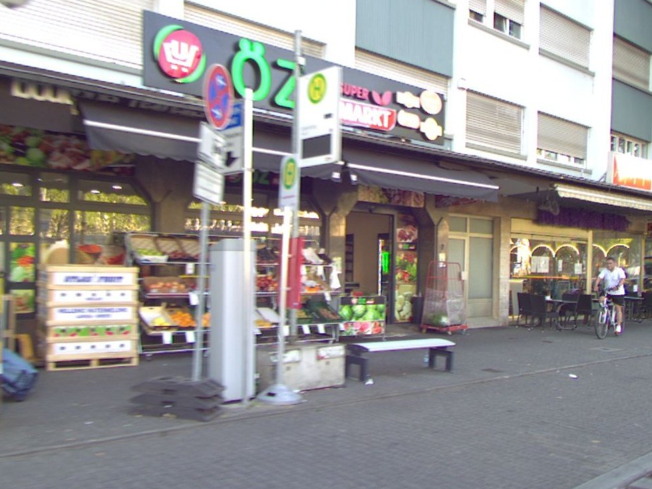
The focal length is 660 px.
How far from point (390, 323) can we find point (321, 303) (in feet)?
9.93

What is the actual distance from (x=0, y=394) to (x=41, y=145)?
4.37 metres

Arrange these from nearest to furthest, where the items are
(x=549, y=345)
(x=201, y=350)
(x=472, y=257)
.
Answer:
(x=201, y=350) → (x=549, y=345) → (x=472, y=257)

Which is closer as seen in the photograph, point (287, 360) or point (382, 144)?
point (287, 360)

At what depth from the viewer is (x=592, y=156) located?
66.1ft

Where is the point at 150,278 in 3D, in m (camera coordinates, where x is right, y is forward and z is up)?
(-2.57, 9.55, -0.48)

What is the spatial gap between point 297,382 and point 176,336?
11.5 feet

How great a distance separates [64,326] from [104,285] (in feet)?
2.42

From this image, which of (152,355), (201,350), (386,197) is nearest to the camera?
(201,350)

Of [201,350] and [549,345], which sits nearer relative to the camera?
[201,350]

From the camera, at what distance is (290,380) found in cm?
755

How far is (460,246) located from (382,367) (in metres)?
7.07

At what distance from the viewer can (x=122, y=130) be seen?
25.1ft

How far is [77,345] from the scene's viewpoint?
8.56m

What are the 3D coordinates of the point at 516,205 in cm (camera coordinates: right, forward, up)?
(490, 1725, 96)

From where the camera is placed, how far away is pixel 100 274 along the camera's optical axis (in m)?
8.70

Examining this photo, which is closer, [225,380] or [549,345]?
[225,380]

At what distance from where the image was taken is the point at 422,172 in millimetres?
11173

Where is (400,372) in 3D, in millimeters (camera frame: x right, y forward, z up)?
(1018, 9072, -1711)

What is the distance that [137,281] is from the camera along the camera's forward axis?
8.97m

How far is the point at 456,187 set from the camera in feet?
38.8

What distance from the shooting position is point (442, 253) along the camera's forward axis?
49.3ft

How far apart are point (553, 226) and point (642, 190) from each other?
2.35m
